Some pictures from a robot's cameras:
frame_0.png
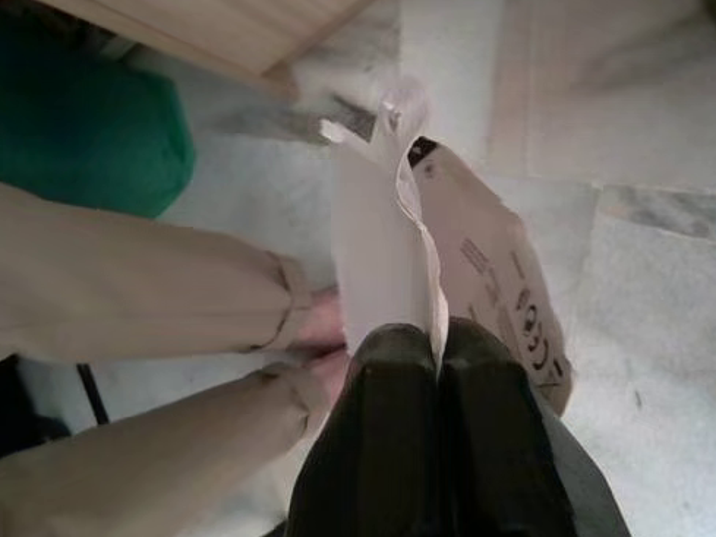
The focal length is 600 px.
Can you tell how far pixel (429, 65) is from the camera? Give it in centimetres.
69.5 cm
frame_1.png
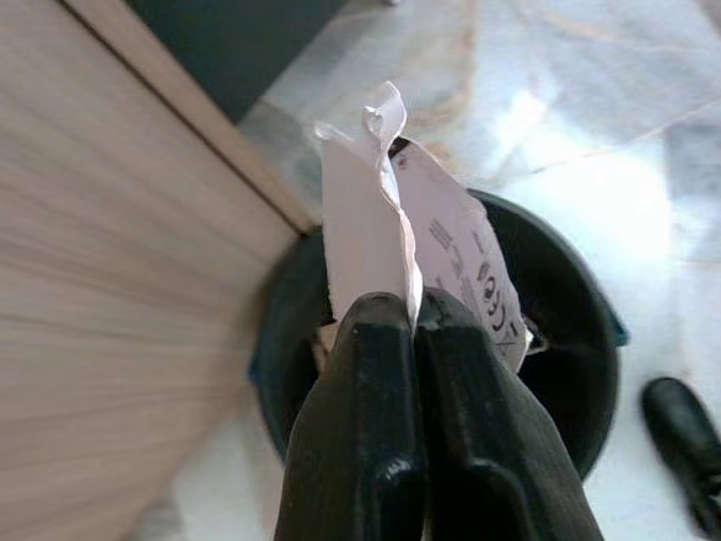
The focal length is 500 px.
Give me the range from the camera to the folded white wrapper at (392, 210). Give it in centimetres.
9.8 cm
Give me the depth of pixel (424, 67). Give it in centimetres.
79.5 cm
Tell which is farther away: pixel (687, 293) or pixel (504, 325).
pixel (687, 293)
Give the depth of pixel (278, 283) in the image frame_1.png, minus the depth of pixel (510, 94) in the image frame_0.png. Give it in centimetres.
-18.5 cm
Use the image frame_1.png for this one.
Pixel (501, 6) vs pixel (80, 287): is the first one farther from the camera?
yep
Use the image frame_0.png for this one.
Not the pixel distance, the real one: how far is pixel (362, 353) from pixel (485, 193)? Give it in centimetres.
9.0 cm
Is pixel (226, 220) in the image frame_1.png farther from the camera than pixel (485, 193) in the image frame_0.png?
yep
